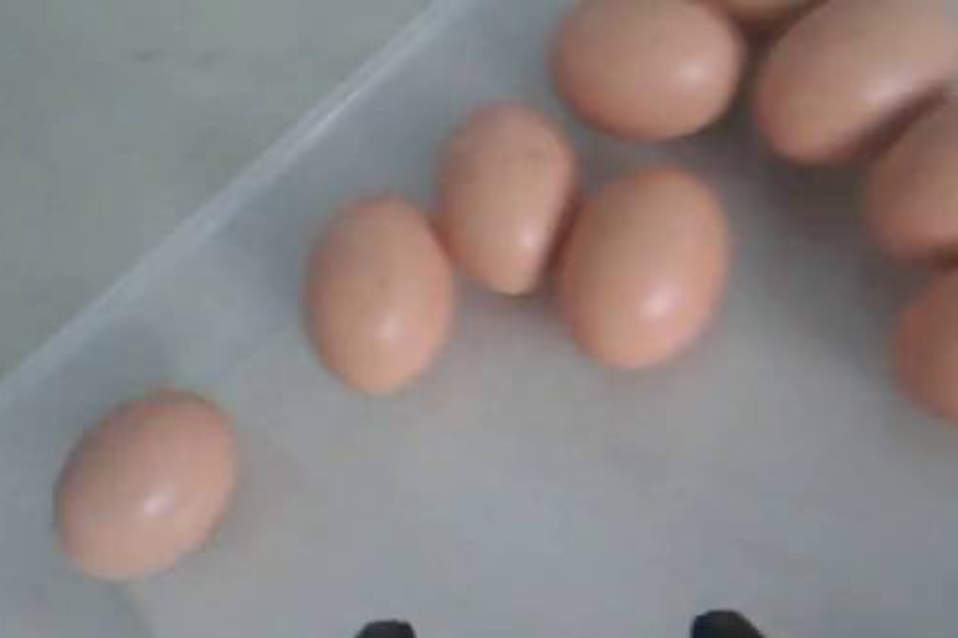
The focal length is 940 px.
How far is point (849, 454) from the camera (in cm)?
25.9
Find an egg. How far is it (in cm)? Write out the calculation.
Location: (640, 266)
Edges: (642, 173), (642, 368)
Span in pixels = 368 - 173 = 195 px
Actual span ~ 5.2 cm
Depth = focal length * actual span / span in pixels = 940 * 5.2 / 195 = 25.1 cm
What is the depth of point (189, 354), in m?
0.315
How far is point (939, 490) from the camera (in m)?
0.251
